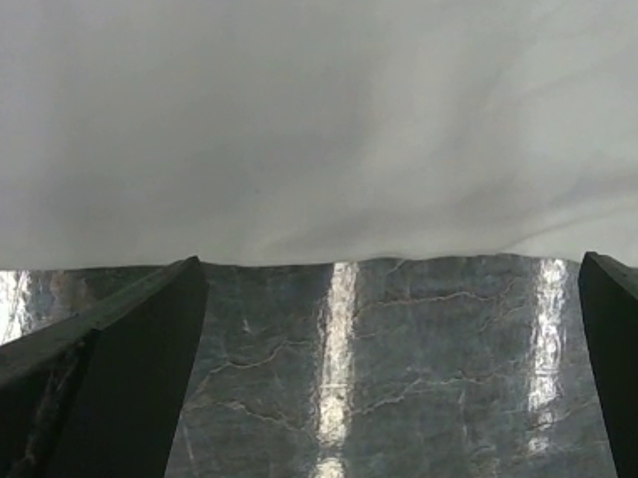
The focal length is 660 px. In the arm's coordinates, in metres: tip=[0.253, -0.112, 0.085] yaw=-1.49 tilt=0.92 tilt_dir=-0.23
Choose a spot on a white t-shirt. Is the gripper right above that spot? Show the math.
White t-shirt: pixel (355, 22)
Where the gripper would land: (308, 245)
Offset right in the picture ~ 0.015 m
Offset up in the picture ~ 0.074 m
Picture right, in the arm's axes = (cos(yaw), sin(yaw)) = (cos(-1.49), sin(-1.49)) = (0.081, -0.997)
Picture up, in the arm's axes = (-sin(yaw), cos(yaw)) = (0.997, 0.081)
Move = offset right * picture right + offset up * picture up = 0.015 * (0.081, -0.997) + 0.074 * (0.997, 0.081) = (0.075, -0.009) m
New position = tip + move = (0.253, -0.112) + (0.075, -0.009) = (0.328, -0.121) m
Length of the move = sqrt(0.075**2 + (-0.009)**2) = 0.076 m
Lined up (within 0.02 m)? 0.076 >= 0.02, so no
